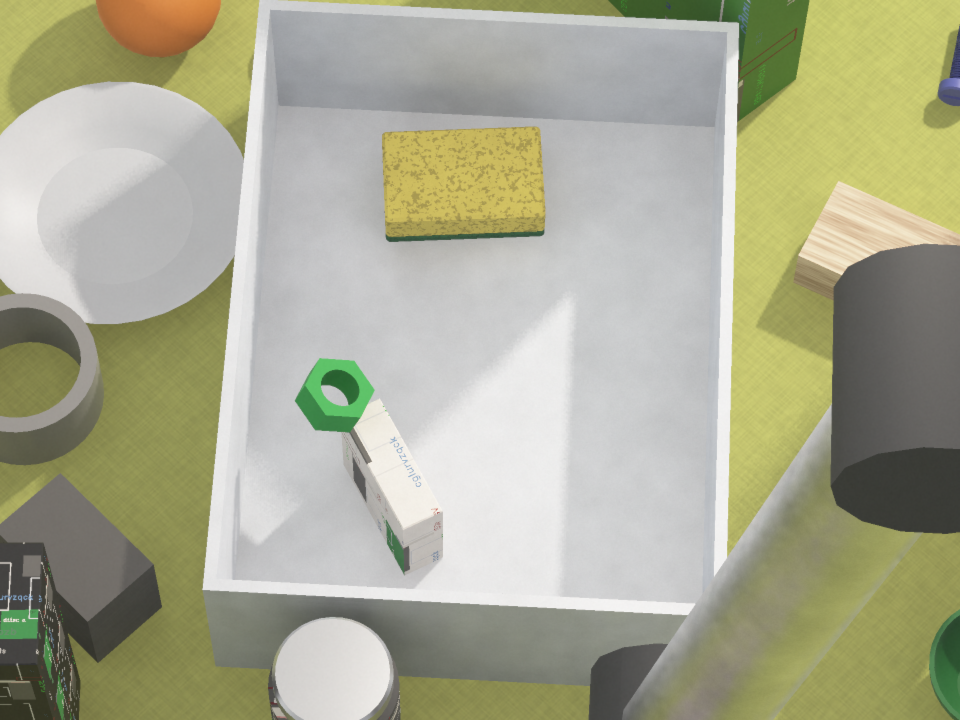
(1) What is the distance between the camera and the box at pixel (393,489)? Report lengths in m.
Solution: About 2.05 m.
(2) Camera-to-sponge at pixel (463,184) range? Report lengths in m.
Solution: About 2.19 m.
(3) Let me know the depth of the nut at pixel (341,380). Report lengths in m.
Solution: About 2.07 m.
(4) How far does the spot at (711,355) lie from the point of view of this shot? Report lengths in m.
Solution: About 2.13 m.
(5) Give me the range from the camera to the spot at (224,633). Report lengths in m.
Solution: About 2.03 m.
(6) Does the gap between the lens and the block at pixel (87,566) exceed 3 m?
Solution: No.
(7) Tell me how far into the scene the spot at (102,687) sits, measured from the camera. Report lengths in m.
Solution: About 2.07 m.
